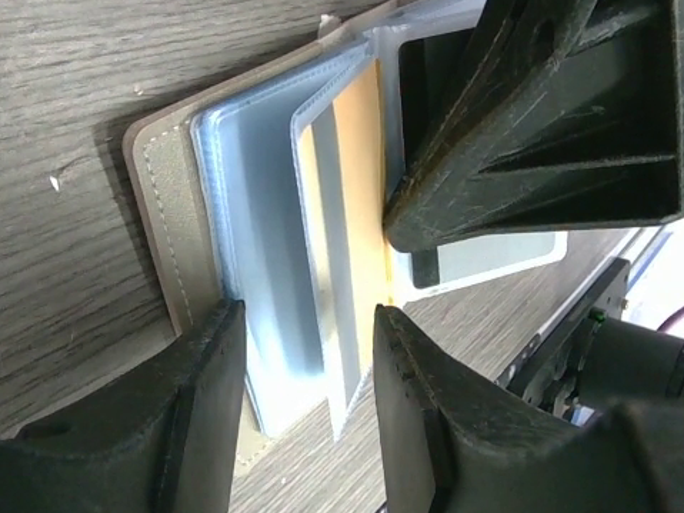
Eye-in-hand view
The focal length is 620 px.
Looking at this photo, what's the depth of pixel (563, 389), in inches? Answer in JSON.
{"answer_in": 15.3}
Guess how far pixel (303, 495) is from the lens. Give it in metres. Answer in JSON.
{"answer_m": 0.208}
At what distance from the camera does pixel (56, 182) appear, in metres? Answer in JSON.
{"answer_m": 0.112}
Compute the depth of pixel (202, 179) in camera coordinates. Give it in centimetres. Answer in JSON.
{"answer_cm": 13.2}
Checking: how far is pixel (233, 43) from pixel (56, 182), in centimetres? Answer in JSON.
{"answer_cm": 5.1}
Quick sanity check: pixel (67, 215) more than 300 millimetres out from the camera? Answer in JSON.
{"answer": false}
